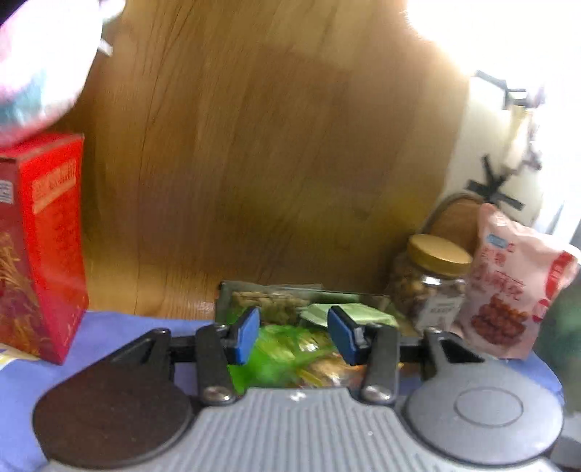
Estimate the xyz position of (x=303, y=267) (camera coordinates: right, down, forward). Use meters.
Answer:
(0.006, 0.022, 0.343)

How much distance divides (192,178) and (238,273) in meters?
0.128

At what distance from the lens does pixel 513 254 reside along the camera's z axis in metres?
0.330

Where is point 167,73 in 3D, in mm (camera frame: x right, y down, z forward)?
(-121, -164, 190)

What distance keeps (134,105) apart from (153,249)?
15.8 cm

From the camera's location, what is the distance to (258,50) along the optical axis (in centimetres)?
19.8

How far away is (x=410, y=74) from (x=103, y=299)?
1.425 ft

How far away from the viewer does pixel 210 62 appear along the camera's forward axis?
0.195 meters

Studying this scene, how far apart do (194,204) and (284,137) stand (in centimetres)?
11.5

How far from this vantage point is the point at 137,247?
0.878 feet

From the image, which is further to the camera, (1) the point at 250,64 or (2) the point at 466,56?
(2) the point at 466,56

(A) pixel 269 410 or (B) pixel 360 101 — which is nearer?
(A) pixel 269 410

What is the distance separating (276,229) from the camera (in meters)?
0.304

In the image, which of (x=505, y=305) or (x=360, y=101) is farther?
(x=505, y=305)

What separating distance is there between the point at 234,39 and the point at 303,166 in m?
0.149

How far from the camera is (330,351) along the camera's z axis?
214 mm

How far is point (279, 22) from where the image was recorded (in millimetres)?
185

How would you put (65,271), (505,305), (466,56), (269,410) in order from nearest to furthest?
(269,410), (65,271), (466,56), (505,305)

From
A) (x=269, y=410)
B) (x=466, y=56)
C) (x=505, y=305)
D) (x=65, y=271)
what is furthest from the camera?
(x=505, y=305)

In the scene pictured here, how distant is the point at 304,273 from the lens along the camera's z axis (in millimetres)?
349

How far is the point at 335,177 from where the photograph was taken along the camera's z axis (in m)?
0.285

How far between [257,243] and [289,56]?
0.204 meters

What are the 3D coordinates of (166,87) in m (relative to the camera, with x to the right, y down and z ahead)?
(-0.122, -0.151, 0.197)
